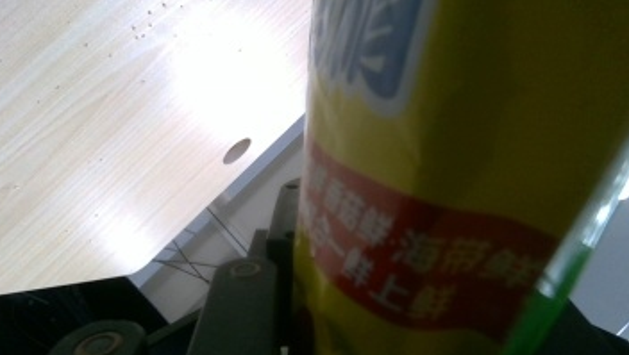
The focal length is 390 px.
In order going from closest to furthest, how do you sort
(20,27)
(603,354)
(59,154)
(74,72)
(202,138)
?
(603,354), (20,27), (74,72), (59,154), (202,138)

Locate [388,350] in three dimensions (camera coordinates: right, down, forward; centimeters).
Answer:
(1.2, 2.7, 6.1)

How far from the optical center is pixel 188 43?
313 mm

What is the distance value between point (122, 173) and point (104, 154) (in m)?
0.055

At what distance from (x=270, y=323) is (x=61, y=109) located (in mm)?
282

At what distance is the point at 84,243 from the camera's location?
478 millimetres

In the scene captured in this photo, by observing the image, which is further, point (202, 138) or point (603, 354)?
point (202, 138)

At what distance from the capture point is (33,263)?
428 millimetres

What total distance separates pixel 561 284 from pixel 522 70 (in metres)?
0.032

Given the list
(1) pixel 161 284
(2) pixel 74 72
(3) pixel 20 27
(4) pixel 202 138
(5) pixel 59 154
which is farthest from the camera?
(1) pixel 161 284

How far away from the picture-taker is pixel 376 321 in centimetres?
6.0

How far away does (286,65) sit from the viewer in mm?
462

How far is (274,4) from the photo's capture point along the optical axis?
0.351 meters

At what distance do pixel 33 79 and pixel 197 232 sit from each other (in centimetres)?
231.4

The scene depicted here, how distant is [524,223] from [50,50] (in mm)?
273

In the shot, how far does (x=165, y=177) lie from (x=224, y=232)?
2.034 metres

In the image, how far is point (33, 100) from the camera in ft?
0.833

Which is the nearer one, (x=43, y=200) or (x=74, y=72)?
(x=74, y=72)

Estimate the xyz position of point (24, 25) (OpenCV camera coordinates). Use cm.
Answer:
(-15.6, -8.2, 21.1)

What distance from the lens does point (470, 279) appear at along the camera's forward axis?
0.054m

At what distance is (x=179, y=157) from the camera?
1.542ft

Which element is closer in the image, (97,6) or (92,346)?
(92,346)

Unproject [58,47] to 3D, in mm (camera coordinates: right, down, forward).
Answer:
(-154, -78, 235)
